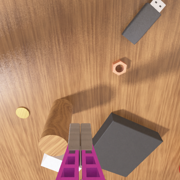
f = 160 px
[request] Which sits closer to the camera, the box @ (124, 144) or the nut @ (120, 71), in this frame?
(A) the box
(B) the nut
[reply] B
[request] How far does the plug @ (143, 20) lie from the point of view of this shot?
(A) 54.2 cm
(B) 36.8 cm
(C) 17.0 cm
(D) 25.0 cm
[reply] C
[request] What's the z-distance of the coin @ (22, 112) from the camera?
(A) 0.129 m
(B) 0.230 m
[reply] B
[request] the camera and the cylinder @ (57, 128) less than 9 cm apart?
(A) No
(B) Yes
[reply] A
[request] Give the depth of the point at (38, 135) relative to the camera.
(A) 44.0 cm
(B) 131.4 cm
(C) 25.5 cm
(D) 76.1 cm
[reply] C
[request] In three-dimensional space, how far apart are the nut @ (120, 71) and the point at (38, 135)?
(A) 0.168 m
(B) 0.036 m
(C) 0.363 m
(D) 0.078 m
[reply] A
